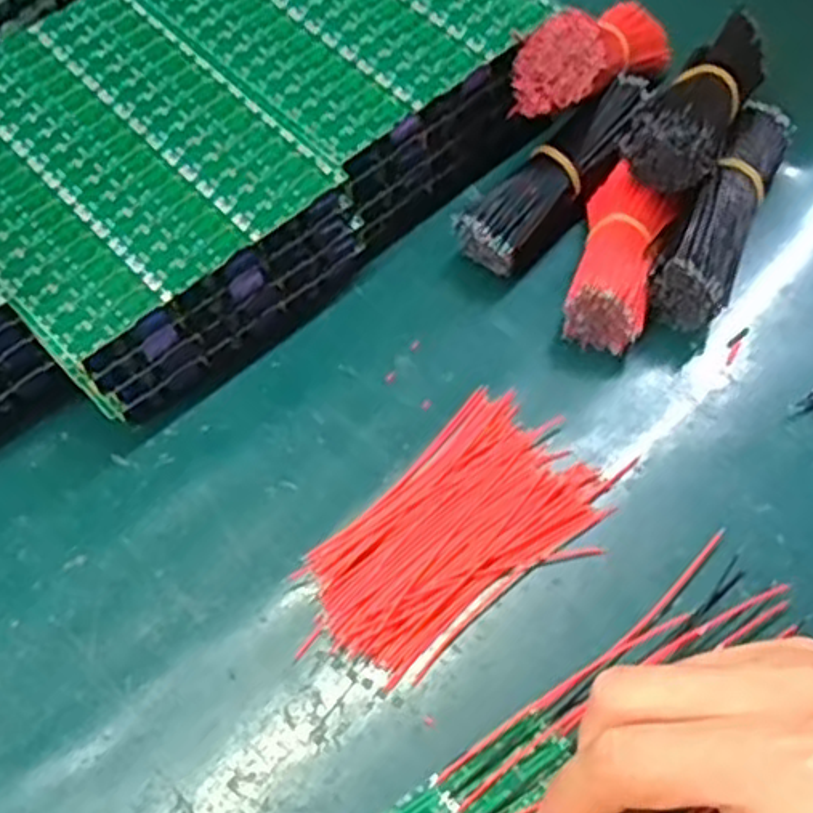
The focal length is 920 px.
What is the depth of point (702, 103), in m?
0.35
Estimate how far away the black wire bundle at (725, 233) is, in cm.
37.9
